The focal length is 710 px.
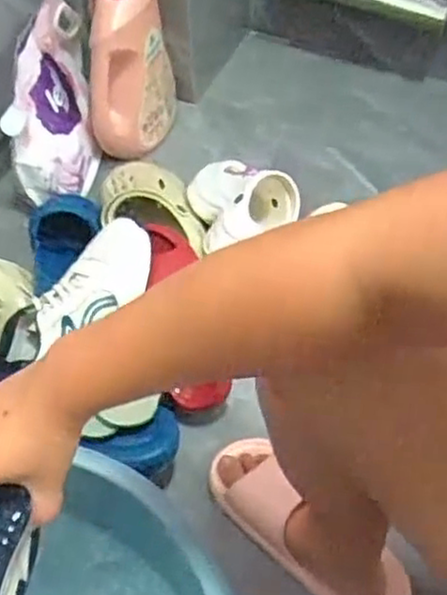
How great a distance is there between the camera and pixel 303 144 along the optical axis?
1233 mm

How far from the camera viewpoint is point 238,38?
1335 mm

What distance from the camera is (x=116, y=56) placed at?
102.7 centimetres

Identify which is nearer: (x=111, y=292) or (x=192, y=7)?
(x=111, y=292)

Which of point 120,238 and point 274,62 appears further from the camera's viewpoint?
point 274,62

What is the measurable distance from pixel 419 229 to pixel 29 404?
276 mm

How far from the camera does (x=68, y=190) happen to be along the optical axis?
3.618 ft

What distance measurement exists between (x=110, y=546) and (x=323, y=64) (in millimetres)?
953

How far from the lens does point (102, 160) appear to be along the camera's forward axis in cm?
119.1

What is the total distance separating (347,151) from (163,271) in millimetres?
536

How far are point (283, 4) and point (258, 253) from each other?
1.054m

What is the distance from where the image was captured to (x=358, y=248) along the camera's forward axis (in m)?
0.330

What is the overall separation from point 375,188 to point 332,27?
0.306 m

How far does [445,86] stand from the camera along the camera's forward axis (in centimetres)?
132.0

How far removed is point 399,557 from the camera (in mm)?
740

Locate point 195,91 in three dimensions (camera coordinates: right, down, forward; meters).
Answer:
(-0.050, -0.371, 1.265)

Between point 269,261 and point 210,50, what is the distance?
103.5cm

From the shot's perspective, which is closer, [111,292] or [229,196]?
[111,292]

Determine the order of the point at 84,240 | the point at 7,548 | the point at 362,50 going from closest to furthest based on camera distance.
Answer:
the point at 7,548, the point at 84,240, the point at 362,50

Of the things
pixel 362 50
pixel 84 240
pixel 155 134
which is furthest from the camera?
pixel 362 50

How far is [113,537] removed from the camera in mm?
772

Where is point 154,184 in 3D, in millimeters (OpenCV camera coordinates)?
(-104, -171, 1065)

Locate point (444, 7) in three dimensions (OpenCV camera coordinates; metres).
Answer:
(0.375, -0.494, 1.191)
